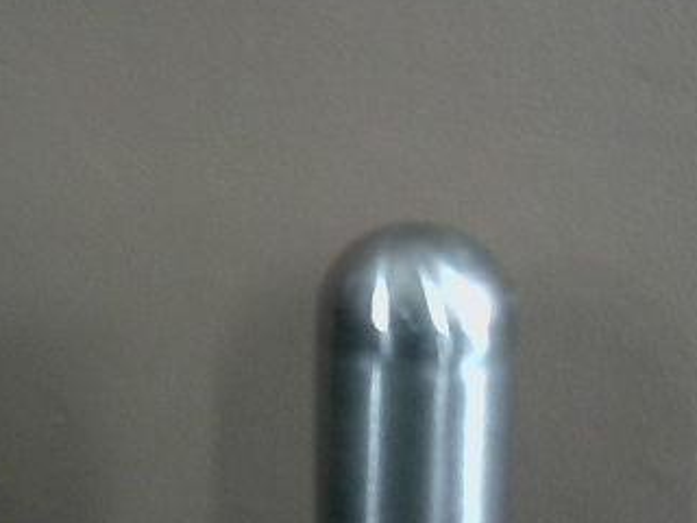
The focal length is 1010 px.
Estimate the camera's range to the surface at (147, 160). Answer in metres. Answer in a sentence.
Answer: Relative to the camera, the surface at (147, 160) sits at a depth of 0.158 m.
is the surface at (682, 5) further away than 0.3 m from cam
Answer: No
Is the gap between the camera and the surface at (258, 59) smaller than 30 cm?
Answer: Yes
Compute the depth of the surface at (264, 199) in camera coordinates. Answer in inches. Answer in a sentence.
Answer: The surface at (264, 199) sits 6.1 in from the camera.
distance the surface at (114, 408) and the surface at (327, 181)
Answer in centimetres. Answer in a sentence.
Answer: The vector from the surface at (114, 408) to the surface at (327, 181) has a length of 5.8 cm.
